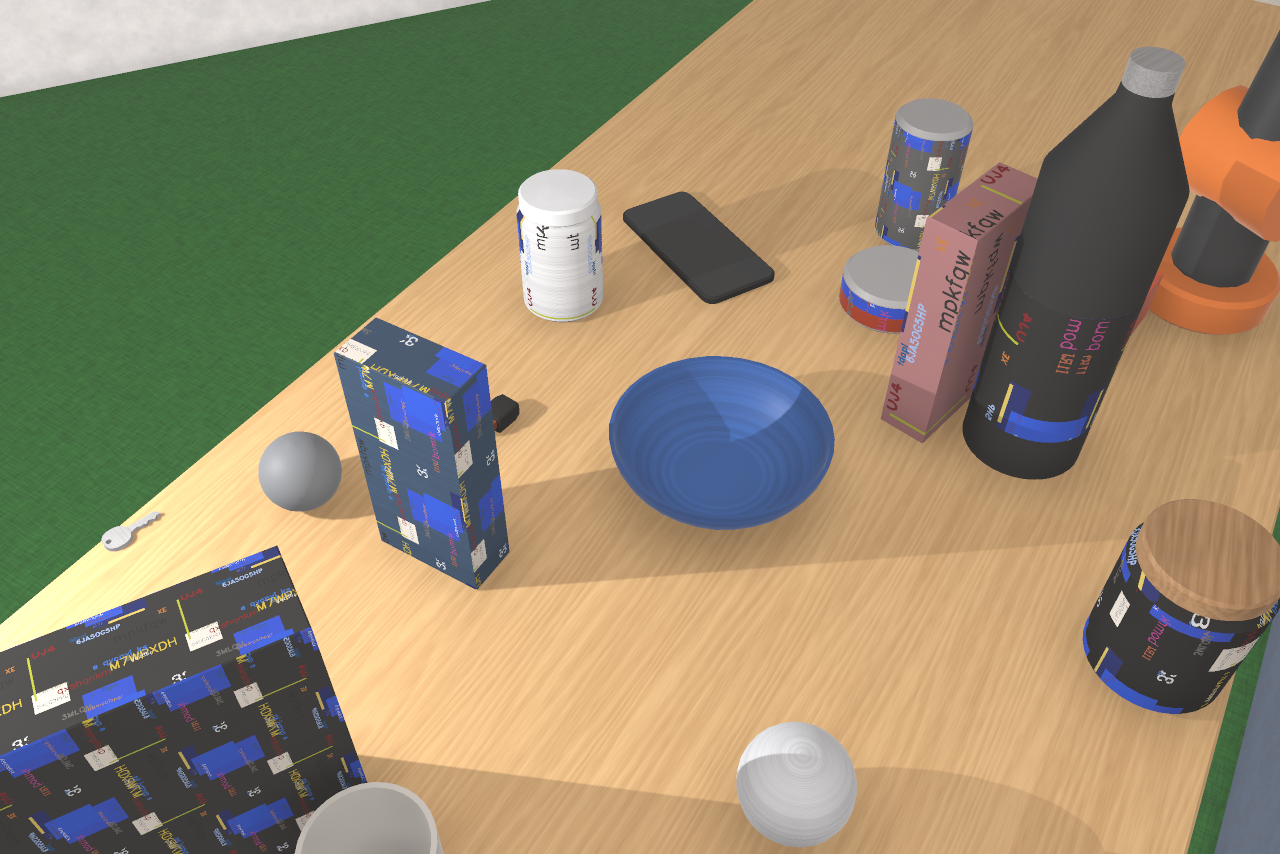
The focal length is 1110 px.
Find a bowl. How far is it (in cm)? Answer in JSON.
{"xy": [721, 441], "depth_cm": 84.5}
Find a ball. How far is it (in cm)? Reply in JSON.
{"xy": [796, 784], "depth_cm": 58.9}
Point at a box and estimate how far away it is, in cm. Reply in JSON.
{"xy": [955, 299], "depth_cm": 75.2}
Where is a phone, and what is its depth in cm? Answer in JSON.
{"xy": [698, 247], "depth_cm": 100.8}
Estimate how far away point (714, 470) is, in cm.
82.4
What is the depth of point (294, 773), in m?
0.555
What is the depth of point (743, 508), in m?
0.798
